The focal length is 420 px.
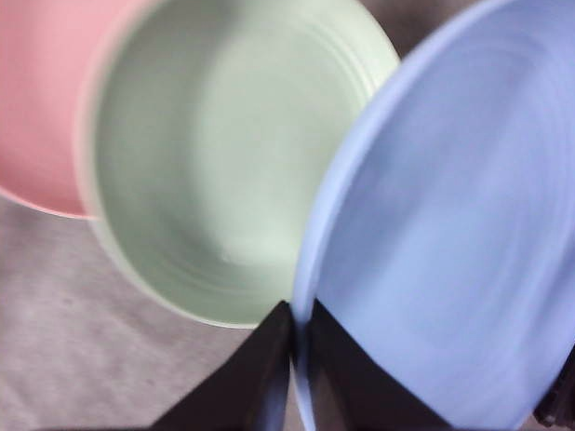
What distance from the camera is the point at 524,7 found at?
141 mm

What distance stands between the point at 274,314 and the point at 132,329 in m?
0.288

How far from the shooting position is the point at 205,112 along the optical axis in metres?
0.235

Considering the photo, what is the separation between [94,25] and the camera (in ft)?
0.928

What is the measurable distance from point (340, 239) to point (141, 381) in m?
0.274

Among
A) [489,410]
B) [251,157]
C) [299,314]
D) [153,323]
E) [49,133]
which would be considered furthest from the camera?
[153,323]

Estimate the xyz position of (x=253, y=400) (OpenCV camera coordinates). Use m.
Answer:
(-0.006, 0.032, 0.073)

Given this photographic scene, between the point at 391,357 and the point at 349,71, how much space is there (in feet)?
0.547

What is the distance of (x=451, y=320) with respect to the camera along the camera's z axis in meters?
0.204

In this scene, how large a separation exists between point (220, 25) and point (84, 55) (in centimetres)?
12.3

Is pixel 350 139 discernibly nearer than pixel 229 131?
Yes

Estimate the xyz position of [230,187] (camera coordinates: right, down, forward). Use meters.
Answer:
(-0.035, -0.017, 0.256)

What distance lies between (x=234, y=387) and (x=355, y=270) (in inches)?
3.68

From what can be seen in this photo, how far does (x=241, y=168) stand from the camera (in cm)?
25.6

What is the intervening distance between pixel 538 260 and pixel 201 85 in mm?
202

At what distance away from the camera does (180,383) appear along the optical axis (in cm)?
33.8

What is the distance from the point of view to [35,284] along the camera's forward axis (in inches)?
15.79

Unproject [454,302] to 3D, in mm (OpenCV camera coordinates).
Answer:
(81, 42, 201)

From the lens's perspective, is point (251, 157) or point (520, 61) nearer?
point (520, 61)

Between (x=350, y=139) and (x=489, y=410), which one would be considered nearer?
(x=350, y=139)

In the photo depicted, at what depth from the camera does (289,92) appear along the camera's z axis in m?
0.254

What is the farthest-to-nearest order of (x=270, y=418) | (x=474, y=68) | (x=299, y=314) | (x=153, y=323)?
(x=153, y=323) → (x=474, y=68) → (x=299, y=314) → (x=270, y=418)

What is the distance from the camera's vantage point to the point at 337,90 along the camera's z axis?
263 millimetres
